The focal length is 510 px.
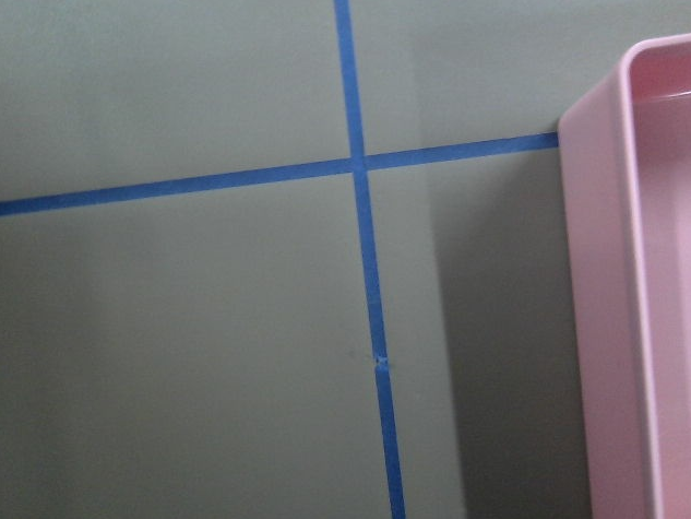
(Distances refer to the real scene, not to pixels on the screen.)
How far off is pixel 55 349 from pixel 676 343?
426 mm

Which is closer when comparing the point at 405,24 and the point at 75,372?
the point at 405,24

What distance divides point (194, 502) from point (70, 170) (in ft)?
0.818

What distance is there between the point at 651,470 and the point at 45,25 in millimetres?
450

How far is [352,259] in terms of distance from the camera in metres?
0.346

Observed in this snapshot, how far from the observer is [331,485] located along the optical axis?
35.7 centimetres

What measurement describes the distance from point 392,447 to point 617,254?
0.196 m

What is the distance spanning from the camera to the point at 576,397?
1.131 feet

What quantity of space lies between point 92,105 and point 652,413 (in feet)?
1.249

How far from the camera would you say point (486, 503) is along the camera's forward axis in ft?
1.158

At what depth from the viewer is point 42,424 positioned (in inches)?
14.35

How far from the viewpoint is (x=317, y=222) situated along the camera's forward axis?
1.133ft

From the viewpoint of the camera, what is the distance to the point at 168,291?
1.159 ft

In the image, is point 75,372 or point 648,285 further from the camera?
point 75,372

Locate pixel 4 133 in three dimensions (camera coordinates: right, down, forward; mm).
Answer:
(-236, -87, 351)

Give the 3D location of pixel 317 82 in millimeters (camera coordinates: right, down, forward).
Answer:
(-19, -118, 339)

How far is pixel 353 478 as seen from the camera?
35.6 centimetres

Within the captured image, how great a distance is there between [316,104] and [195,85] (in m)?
0.082

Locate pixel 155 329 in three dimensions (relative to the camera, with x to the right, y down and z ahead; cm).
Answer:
(-13.3, 4.9, 35.6)

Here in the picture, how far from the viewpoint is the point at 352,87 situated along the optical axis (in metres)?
0.338
